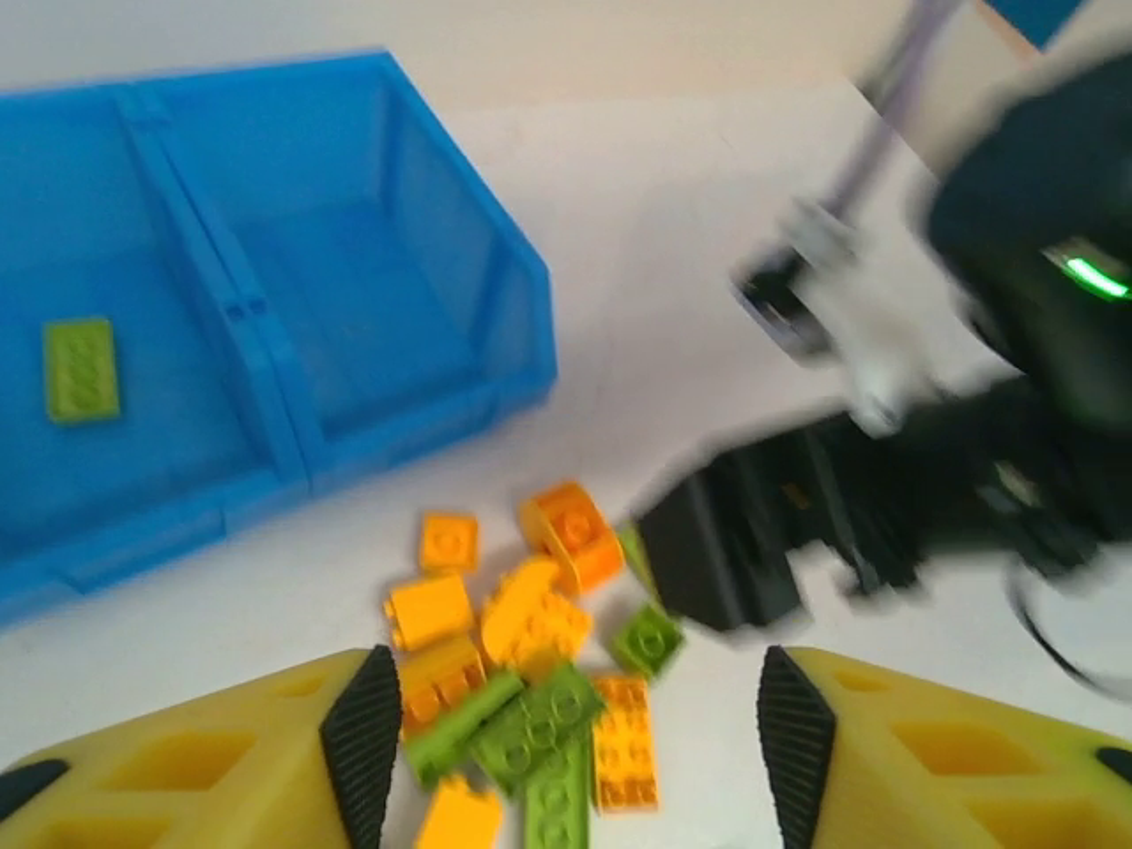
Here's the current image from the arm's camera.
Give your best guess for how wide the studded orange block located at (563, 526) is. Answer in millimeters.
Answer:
Just about 36 mm.
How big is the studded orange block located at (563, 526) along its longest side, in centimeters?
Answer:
I'd guess 6.0 cm.
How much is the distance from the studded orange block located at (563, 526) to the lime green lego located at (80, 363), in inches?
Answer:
Best guess: 11.2 in.
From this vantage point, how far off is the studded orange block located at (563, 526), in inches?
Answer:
About 15.1 in.
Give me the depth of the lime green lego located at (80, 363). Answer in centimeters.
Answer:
Its depth is about 38.5 cm.
